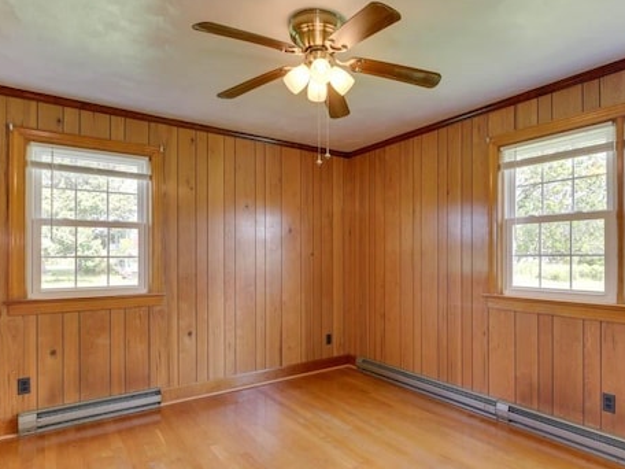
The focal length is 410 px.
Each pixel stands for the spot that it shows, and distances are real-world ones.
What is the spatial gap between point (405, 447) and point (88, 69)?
129 inches

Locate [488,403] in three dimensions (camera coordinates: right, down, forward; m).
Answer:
(1.43, 1.37, 3.13)

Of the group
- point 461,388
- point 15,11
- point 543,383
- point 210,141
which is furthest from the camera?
point 210,141

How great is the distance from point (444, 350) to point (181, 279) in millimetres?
2506

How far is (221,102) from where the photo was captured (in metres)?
3.43

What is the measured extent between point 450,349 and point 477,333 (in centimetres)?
35

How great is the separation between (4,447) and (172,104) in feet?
9.02

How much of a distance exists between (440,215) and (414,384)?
164 centimetres

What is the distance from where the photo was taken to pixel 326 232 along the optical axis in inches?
189

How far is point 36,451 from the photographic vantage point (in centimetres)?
287

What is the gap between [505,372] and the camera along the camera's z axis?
10.1ft

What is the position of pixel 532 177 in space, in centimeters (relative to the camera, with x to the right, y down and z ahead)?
(170, -44, 305)

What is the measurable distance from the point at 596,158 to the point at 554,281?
90cm

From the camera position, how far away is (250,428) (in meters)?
3.10

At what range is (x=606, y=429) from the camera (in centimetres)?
243

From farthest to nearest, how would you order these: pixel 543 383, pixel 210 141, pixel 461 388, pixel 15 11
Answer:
pixel 210 141 → pixel 461 388 → pixel 543 383 → pixel 15 11

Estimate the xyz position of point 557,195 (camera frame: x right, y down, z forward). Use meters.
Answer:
(1.80, -0.29, 2.88)

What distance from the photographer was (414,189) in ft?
13.2

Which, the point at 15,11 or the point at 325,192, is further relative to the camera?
the point at 325,192

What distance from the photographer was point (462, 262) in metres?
3.50

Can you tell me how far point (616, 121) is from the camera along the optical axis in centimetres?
251

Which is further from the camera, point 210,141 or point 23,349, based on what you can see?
point 210,141

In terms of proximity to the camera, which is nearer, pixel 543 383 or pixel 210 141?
pixel 543 383
